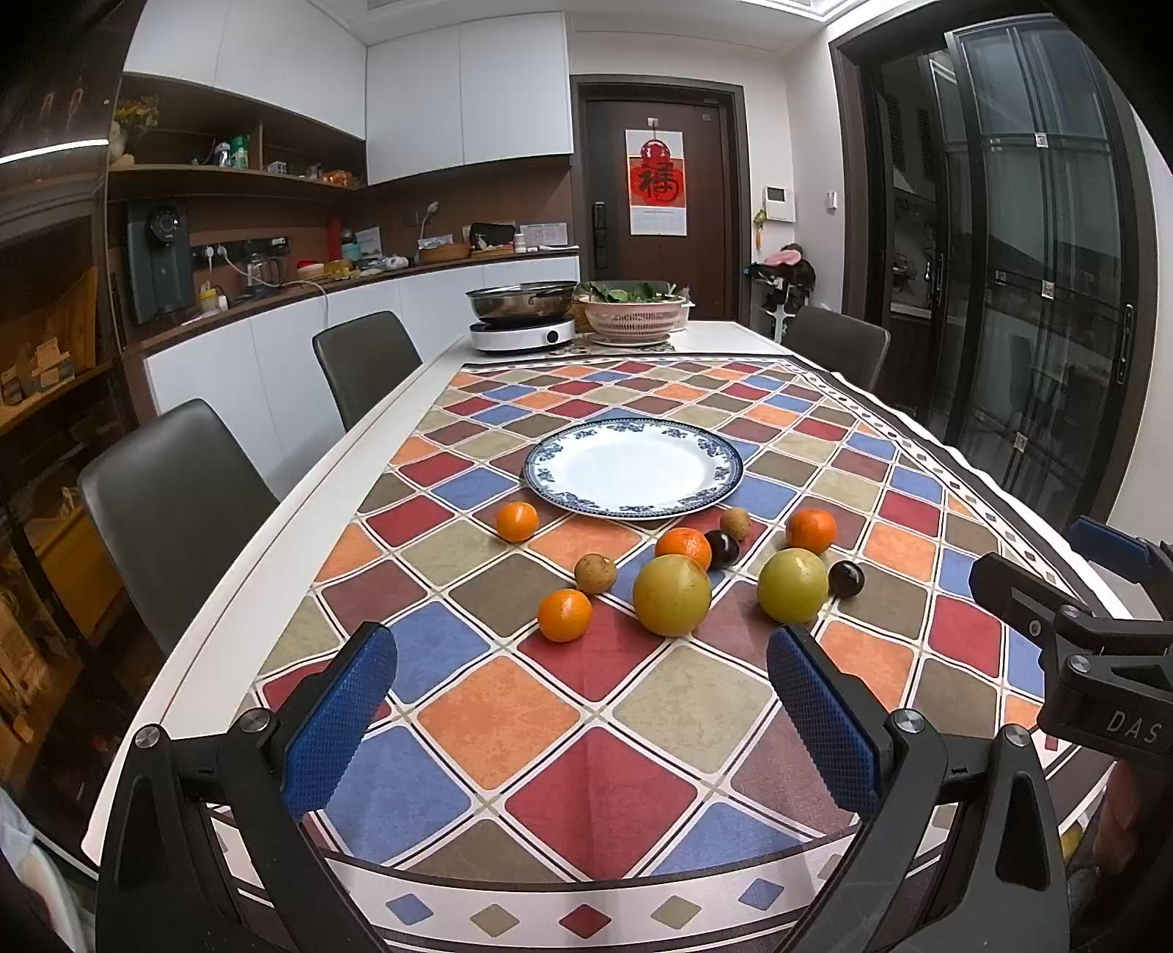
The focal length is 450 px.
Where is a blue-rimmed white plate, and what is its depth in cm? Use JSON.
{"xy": [621, 468], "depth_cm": 45.8}
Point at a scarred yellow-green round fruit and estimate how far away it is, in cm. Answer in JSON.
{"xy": [669, 594], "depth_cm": 24.9}
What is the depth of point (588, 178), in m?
2.047
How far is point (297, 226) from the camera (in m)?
1.504
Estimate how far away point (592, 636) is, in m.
0.272
